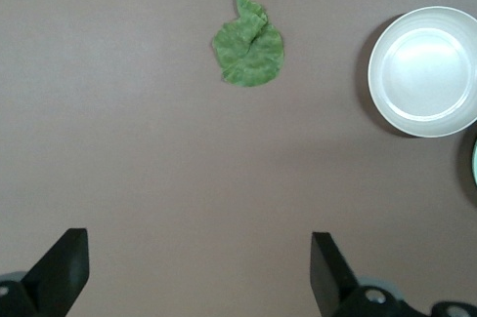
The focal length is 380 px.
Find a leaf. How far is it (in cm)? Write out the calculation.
Pixel: (247, 45)
Endpoints: (215, 49), (275, 28)
Apparent size = sqrt((275 - 215)^2 + (49 - 28)^2) = 64 px
Physical size ≈ 9.8 cm
Depth = focal length * physical size / apparent size = 380 * 9.8 / 64 = 58.2 cm
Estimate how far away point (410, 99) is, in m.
0.588
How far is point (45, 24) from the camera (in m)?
0.594
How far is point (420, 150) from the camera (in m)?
0.603
